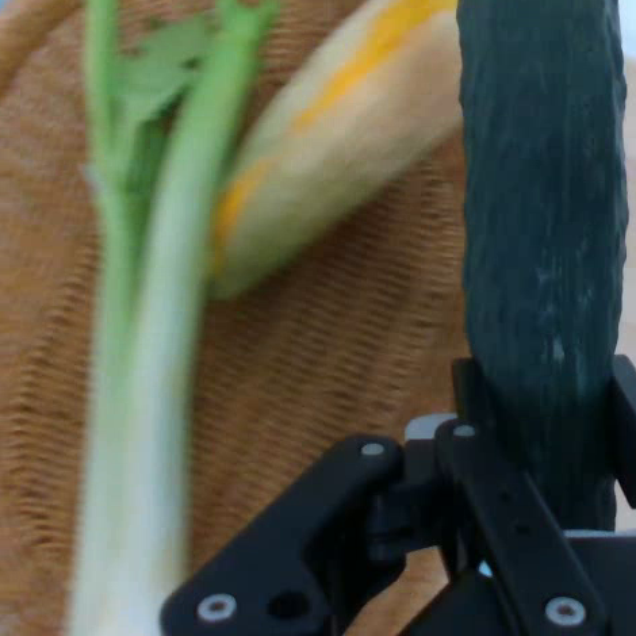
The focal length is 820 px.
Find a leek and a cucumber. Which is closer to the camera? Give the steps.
Leek: pixel (146, 324), depth ≈ 33.9 cm
Cucumber: pixel (543, 242), depth ≈ 17.1 cm
Depths: 17.1 < 33.9
Closer: cucumber
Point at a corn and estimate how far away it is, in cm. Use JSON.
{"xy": [337, 135], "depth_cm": 30.3}
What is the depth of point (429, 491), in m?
0.144
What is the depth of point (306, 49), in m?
0.389
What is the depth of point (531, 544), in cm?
10.7
